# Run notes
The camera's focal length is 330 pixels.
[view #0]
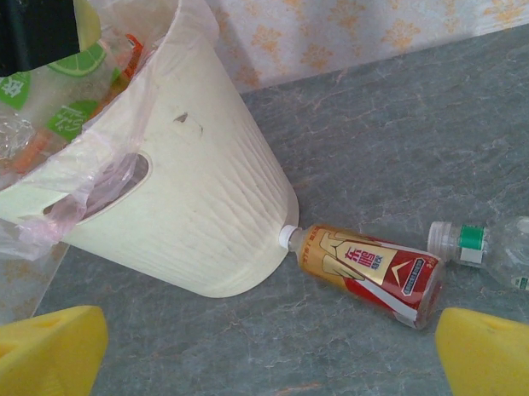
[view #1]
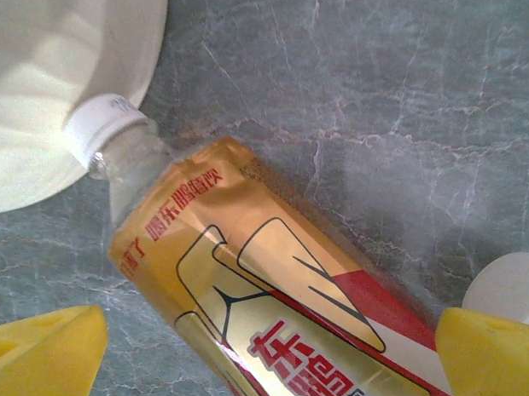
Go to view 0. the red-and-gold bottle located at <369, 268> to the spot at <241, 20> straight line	467 millimeters
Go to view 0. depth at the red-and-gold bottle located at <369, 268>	322 millimeters
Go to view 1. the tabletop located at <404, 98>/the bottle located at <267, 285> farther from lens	the tabletop
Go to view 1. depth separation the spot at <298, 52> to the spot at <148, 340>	24 millimeters
